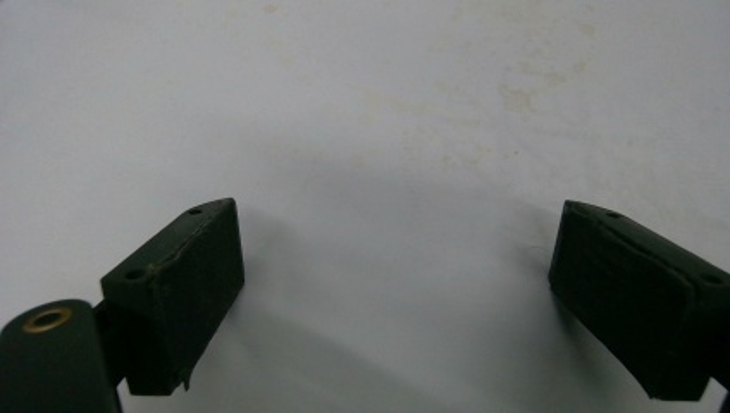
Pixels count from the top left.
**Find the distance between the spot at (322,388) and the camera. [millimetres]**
around 91 millimeters

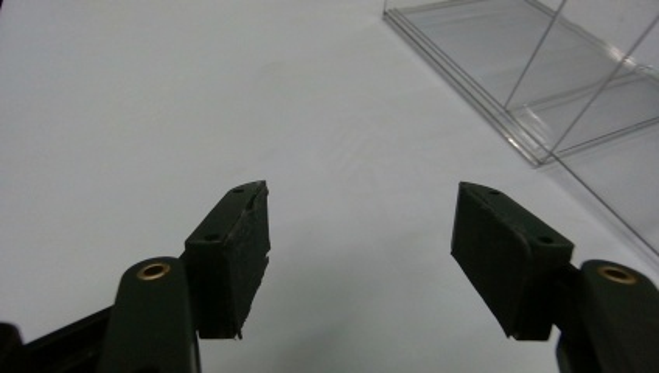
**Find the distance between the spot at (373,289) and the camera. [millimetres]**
around 145 millimeters

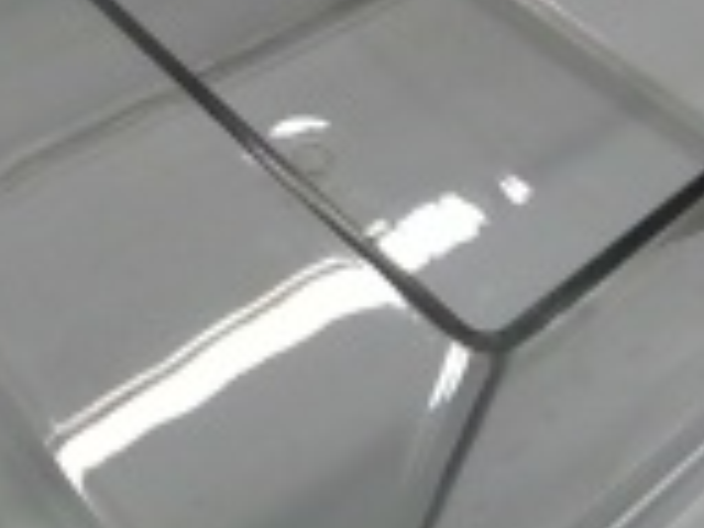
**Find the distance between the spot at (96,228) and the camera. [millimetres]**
around 202 millimeters

